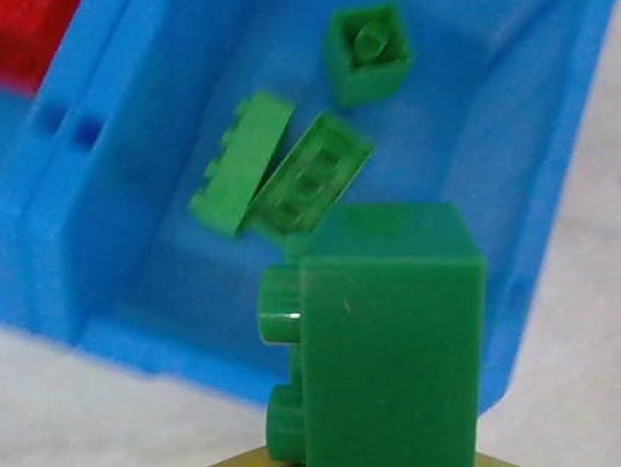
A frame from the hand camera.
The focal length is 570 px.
Judging by eye, the point at [318, 337] is 6.0 cm from the camera.
Of the point at [0, 251] and the point at [34, 48], the camera is closer to the point at [0, 251].
The camera is separated from the point at [150, 133] by 21.5 cm.
The point at [212, 270] lies at roughly 27.8 cm from the camera.
Between the point at [150, 133] and the point at [465, 111], the distance is 16.7 cm.
The z-distance from the camera to the point at [255, 130] is 25.9 cm.
The point at [465, 111] lies at roughly 30.1 cm from the camera.
